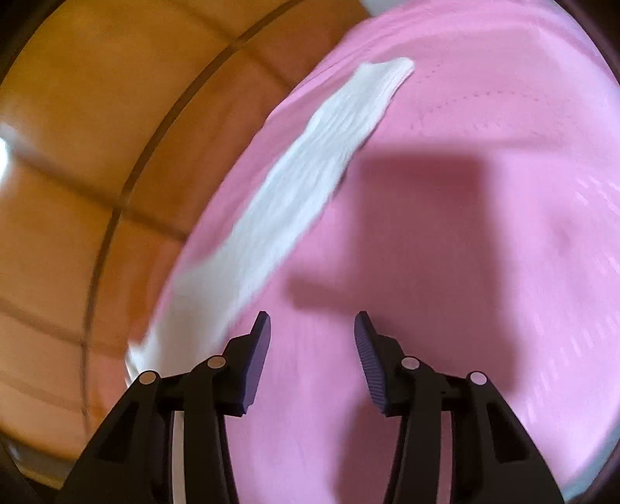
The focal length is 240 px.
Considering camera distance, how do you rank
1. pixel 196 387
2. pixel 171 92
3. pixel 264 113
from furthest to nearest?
pixel 264 113
pixel 171 92
pixel 196 387

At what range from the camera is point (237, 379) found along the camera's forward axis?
0.241 ft

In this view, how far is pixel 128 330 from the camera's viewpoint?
1.539 feet

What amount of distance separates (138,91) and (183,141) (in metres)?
0.16

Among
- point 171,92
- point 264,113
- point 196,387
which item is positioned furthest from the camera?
point 264,113

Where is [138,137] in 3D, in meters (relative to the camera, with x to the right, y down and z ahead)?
(-0.328, -0.241, 0.331)

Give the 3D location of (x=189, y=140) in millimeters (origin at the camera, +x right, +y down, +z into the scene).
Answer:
(-235, -242, 391)

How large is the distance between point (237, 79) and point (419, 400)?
558 mm

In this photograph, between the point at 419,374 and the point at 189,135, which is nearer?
the point at 419,374

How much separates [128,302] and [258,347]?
54.4 cm

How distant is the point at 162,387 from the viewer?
67 millimetres

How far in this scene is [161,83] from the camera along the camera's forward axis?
0.990 ft

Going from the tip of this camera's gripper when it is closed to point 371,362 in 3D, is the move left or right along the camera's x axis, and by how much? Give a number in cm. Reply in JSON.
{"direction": "right", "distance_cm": 2.4}

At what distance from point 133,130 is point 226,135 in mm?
200

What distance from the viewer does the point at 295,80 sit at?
1.416ft

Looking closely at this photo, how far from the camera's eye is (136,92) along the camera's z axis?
281mm

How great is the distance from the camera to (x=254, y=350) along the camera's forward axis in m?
0.09

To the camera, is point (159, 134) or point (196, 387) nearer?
point (196, 387)

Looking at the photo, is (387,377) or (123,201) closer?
(387,377)

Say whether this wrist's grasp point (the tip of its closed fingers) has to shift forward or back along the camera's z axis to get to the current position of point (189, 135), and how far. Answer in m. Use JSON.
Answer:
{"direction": "forward", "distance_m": 0.257}

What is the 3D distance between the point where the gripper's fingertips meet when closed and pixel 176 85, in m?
0.50

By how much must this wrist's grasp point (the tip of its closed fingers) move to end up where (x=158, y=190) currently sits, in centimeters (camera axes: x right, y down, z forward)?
(-30.3, -18.1, 27.1)

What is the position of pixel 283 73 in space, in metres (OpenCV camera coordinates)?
(-0.054, -0.422, 0.412)

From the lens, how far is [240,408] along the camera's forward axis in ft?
0.21

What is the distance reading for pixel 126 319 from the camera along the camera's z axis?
0.46m

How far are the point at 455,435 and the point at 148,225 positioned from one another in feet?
1.79

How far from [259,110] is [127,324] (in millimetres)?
599
